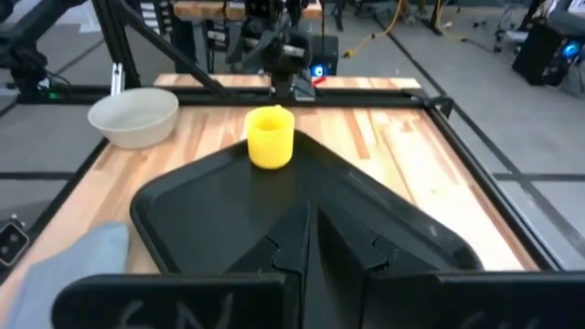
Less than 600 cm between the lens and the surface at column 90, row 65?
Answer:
Yes.
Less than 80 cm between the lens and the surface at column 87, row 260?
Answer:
Yes.
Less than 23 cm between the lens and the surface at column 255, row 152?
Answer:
No.
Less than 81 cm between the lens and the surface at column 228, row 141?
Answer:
Yes.
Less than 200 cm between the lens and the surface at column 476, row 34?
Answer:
No.
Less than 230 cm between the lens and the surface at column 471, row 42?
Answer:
No.
